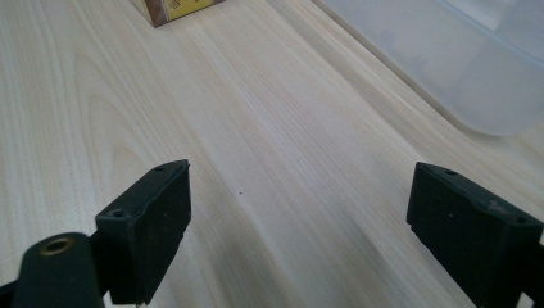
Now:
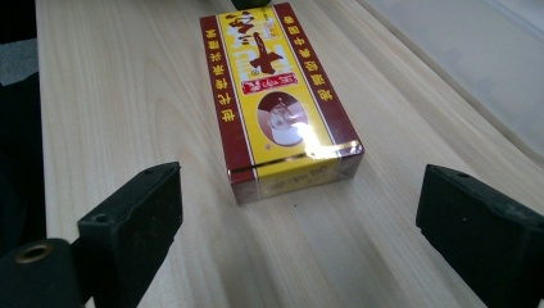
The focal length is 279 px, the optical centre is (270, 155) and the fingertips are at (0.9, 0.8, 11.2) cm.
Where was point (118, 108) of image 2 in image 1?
[45, 107]
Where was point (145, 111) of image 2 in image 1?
[77, 108]
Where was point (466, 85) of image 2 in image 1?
[401, 65]
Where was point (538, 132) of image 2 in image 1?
[463, 105]
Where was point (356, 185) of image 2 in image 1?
[301, 169]
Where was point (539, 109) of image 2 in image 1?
[461, 83]
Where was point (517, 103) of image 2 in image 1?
[444, 78]
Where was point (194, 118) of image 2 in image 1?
[132, 113]
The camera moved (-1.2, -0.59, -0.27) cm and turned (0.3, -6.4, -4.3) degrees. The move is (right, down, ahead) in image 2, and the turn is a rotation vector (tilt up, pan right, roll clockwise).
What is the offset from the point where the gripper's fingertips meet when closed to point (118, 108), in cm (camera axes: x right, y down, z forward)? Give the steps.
In image 1: (45, 107)
Lens distortion: small
Corrected for the turn = (45, 107) rotated by (-0.3, 6.4, 4.3) degrees = (96, 98)
Disparity in x = 96 - 118 = -22 px
Pixels from centre = 96 - 270 = -174 px
Depth = (focal length · move right - pixels from centre · move ahead) / disparity = (279 · (-1.2) - (-174) · (-0.27)) / (-22) = (-334.8 - 46.98) / (-22) = -381.78 / (-22) = 17.4 cm
Right of the camera = (x - centre x) · depth / focal length = (118 - 270) · 17.4 / 279 = -9.5 cm
Down from the camera = (y - centre y) · depth / focal length = (108 - 155) · 17.4 / 279 = -2.9 cm
Offset = (right, down, depth) - fingertips = (-9.5, -2.9, 17.4) - (0.9, 0.8, 11.2) = (-10.4, -3.7, 6.2) cm
Would closing now pinch that exact spot? no
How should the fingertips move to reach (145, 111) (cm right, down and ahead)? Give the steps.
In image 1: (77, 108)
Lens distortion: small
Corrected for the turn = (77, 108) rotated by (-0.3, 6.4, 4.3) degrees = (124, 100)
Disparity in x = 124 - 145 = -21 px
Pixels from centre = 124 - 270 = -146 px
Depth = (focal length · move right - pixels from centre · move ahead) / disparity = (279 · (-1.2) - (-146) · (-0.27)) / (-21) = (-334.8 - 39.42) / (-21) = -374.22 / (-21) = 17.8 cm
Right of the camera = (x - centre x) · depth / focal length = (145 - 270) · 17.8 / 279 = -8.0 cm
Down from the camera = (y - centre y) · depth / focal length = (111 - 155) · 17.8 / 279 = -2.8 cm
Offset = (right, down, depth) - fingertips = (-8.0, -2.8, 17.8) - (0.9, 0.8, 11.2) = (-8.9, -3.6, 6.6) cm
Would closing now pinch that exact spot? no
